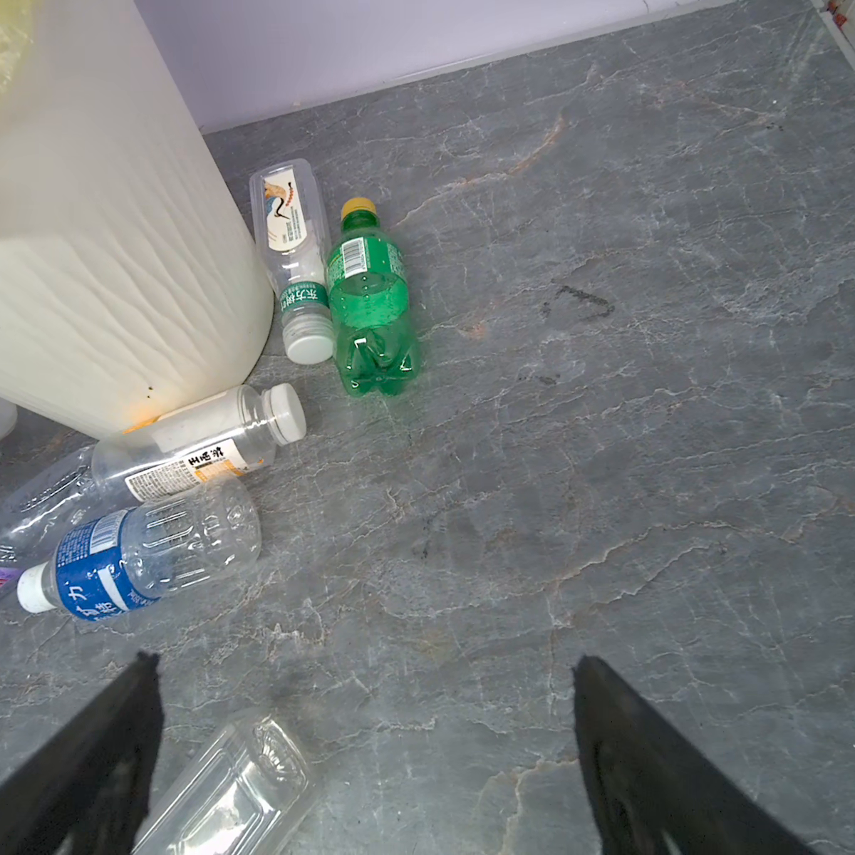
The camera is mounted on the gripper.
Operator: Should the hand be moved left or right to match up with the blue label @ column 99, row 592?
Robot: Left.
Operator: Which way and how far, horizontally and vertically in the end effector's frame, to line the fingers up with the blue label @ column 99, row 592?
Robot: It's 165 mm left and 144 mm down in the gripper's frame.
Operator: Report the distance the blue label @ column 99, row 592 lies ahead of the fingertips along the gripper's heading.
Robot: I'd say 162 mm.
